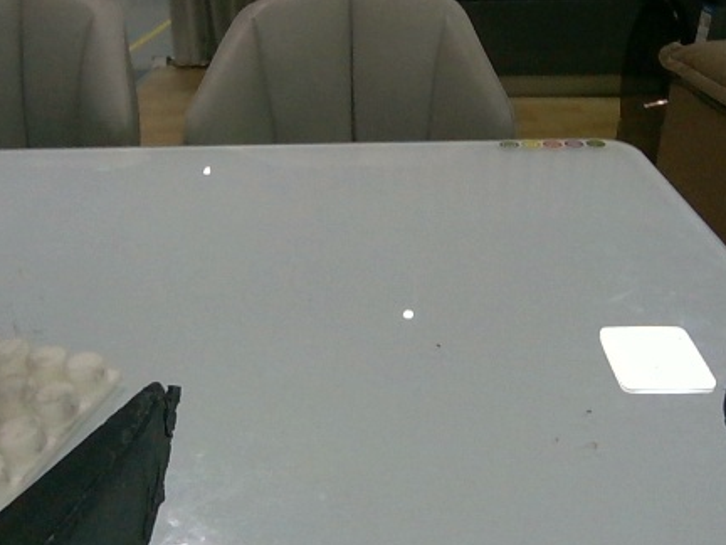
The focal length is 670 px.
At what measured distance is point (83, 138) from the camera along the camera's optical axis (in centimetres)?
98.7

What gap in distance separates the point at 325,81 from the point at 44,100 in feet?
1.447

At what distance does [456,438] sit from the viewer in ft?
1.471

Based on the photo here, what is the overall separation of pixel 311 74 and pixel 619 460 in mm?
728

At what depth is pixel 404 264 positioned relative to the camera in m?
0.634

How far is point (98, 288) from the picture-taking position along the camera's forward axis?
1.991ft

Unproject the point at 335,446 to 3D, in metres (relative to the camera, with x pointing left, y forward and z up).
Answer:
(0.018, 0.443, -0.113)

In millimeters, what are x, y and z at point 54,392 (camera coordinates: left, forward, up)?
(200, 438, -78)

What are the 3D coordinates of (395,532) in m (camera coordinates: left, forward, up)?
(-0.019, 0.390, -0.149)

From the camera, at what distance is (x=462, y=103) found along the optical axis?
0.958 meters

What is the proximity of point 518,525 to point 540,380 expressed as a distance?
0.422 feet

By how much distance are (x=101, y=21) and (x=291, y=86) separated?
0.991 ft

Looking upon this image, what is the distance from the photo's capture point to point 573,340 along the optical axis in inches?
21.08

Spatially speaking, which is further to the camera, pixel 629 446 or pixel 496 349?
pixel 496 349

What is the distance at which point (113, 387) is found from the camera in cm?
48.3

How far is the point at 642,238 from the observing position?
671mm

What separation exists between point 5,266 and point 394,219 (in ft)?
1.260

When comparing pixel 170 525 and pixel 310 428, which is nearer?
pixel 170 525

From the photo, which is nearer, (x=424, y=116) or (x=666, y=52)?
(x=424, y=116)

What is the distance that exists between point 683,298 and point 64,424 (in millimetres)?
499

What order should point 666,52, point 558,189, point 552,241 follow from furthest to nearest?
1. point 666,52
2. point 558,189
3. point 552,241

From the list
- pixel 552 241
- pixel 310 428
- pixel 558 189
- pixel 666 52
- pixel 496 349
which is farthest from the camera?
pixel 666 52

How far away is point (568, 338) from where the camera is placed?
538 mm
